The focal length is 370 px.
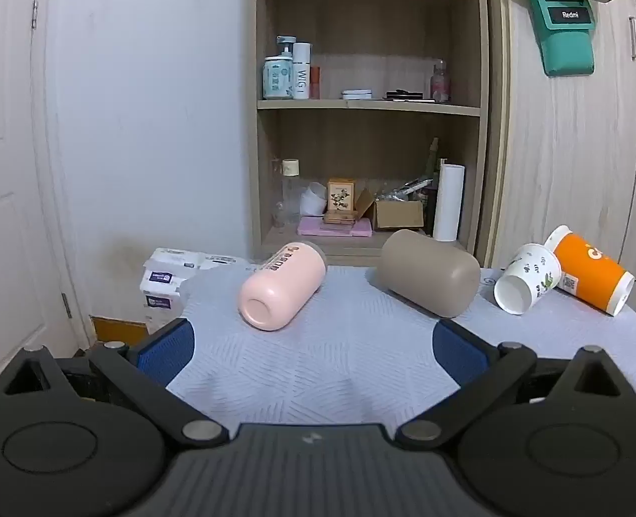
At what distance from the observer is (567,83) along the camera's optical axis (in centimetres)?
56.9

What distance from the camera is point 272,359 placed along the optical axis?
33.6 centimetres

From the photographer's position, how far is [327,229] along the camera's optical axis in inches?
34.62

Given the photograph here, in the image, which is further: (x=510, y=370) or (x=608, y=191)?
(x=608, y=191)

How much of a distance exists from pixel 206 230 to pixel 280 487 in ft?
4.020

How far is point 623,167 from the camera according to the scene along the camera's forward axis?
0.617 meters

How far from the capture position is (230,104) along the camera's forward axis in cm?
104.4

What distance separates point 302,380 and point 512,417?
26.4 cm

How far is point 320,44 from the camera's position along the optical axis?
88.3 cm

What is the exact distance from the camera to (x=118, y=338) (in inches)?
55.34

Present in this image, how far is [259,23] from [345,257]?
53.0cm

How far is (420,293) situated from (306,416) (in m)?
0.192

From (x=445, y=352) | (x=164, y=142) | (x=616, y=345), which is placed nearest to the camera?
(x=445, y=352)

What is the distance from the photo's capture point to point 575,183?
64.8cm

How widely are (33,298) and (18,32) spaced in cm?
92.5

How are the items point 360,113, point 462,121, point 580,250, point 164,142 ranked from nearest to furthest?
point 580,250 < point 462,121 < point 360,113 < point 164,142

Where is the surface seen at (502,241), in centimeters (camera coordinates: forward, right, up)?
(71.5, 38.4, 3.0)

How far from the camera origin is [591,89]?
1.849ft

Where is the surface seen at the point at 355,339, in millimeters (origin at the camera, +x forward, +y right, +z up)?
(365, 37, -81)

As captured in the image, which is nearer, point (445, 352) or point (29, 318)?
point (445, 352)

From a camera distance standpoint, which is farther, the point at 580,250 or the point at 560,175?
the point at 560,175

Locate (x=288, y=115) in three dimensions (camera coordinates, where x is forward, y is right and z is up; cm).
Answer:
(95.5, -7.9, 38.5)

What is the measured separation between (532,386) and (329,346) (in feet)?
0.917
